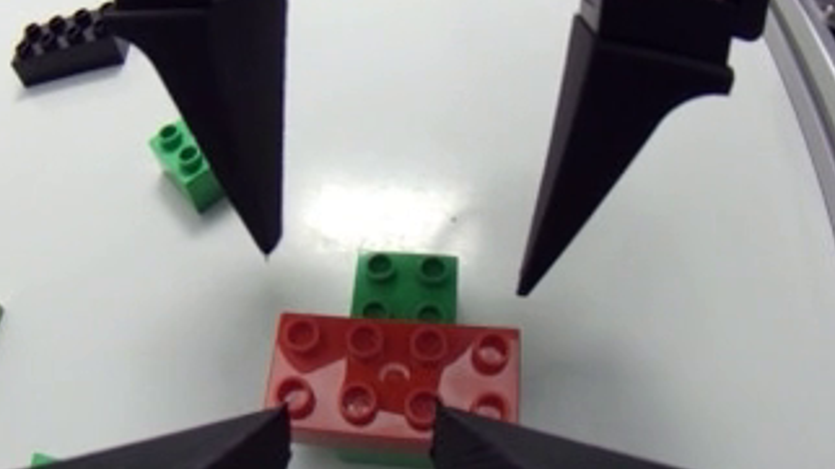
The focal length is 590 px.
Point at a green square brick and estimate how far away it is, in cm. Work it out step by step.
Location: (403, 281)
Edges: (355, 283), (456, 289)
Size in the image = √((456 − 355)² + (289 − 283)²) = 101 px
Physical size ≈ 3.0 cm
Distance = focal length × physical size ÷ size in the image = 590 × 3.0 ÷ 101 = 17.5 cm
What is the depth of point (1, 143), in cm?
25.5
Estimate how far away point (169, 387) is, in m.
0.19
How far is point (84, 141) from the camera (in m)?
0.25
